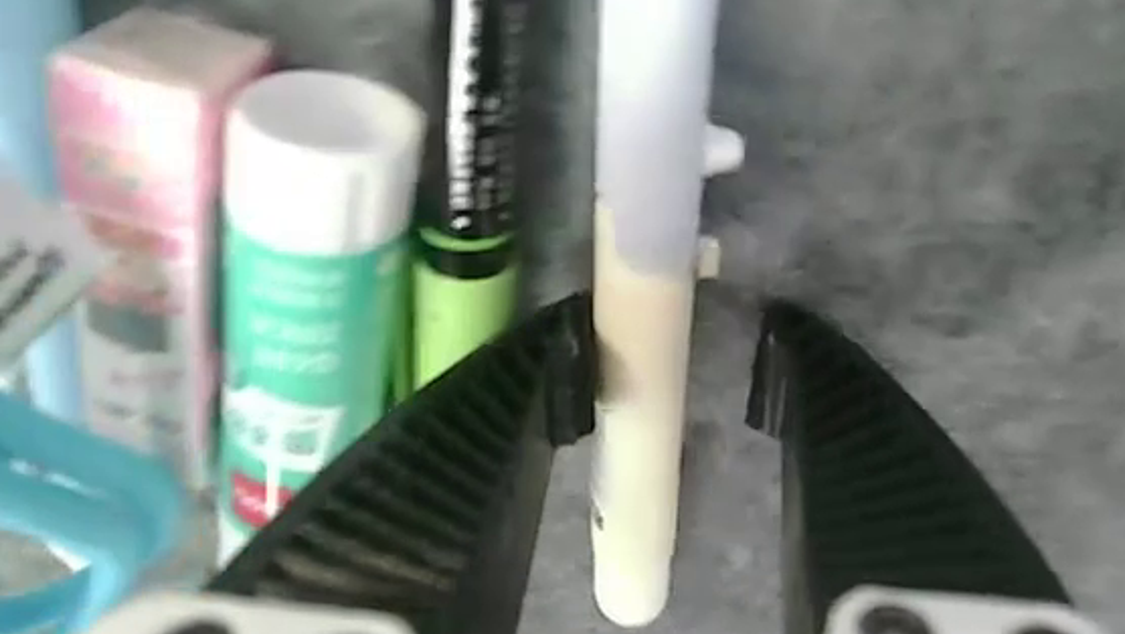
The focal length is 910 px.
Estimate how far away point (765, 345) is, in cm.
11.5
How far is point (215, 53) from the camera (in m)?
0.100
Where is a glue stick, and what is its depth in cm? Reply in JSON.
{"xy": [314, 284], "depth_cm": 9.9}
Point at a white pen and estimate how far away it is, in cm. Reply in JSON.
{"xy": [658, 1], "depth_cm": 8.8}
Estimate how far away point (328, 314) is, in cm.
10.2
